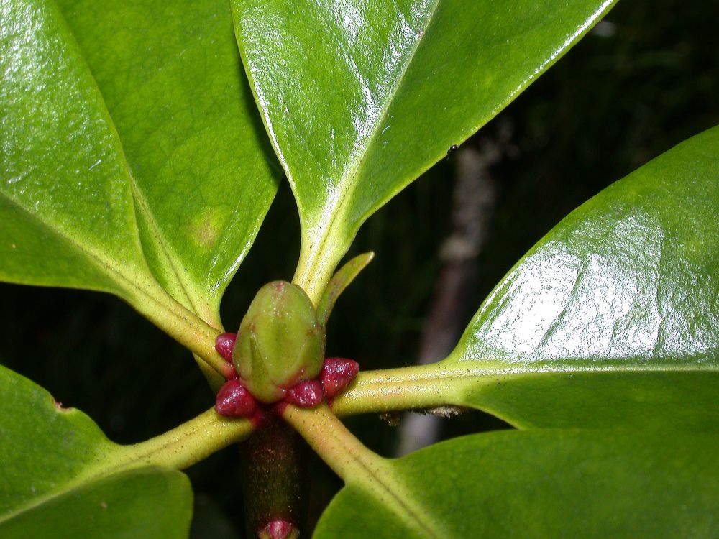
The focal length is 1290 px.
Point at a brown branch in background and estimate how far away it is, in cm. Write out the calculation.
Location: (455, 271)
Endpoints: (409, 452), (501, 127)
Size in pixels = sqrt((501 - 409)^2 + (452 - 127)^2) = 338 px
True size ≈ 8.0 cm
Distance = focal length * true size / size in pixels = 1290 * 8.0 / 338 = 30.5 cm
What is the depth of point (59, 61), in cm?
14.1
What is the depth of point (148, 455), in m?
0.124
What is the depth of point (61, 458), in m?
0.124
